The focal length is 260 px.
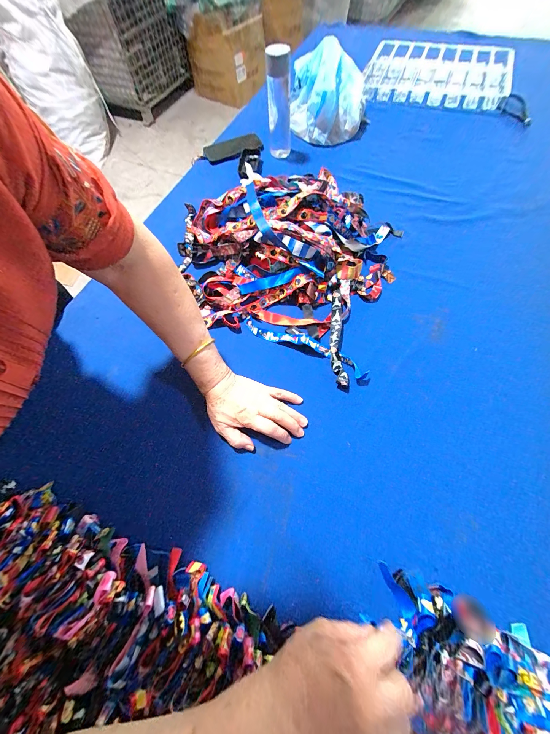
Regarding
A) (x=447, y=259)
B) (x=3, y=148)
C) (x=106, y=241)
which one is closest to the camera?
(x=3, y=148)

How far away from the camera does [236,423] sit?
0.409m

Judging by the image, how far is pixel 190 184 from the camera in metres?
0.813

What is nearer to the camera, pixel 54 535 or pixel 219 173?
pixel 54 535

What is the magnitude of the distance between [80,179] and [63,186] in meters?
0.022

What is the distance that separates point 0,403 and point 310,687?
37.8 cm

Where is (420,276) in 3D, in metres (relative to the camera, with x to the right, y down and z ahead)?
(0.314, -0.195, 0.562)

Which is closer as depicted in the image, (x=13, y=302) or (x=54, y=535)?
(x=13, y=302)

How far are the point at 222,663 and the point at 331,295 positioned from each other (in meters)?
0.577

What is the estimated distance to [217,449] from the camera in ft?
1.679

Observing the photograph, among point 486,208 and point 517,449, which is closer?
point 517,449

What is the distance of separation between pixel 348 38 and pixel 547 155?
1.043 meters

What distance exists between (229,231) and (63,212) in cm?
34.3

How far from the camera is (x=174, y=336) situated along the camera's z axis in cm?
37.6

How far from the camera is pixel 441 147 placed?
0.742m

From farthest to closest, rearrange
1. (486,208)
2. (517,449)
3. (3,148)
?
(486,208) > (517,449) > (3,148)

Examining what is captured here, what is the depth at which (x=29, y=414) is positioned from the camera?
470 millimetres

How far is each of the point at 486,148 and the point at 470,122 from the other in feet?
0.407

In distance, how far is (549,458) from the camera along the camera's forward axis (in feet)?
1.552

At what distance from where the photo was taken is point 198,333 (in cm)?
39.0

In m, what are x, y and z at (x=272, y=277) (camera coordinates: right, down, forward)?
(-0.004, -0.176, 0.514)

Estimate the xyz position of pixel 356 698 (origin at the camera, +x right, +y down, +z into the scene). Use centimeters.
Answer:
(6.8, 27.7, 21.8)

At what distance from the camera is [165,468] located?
0.485 metres
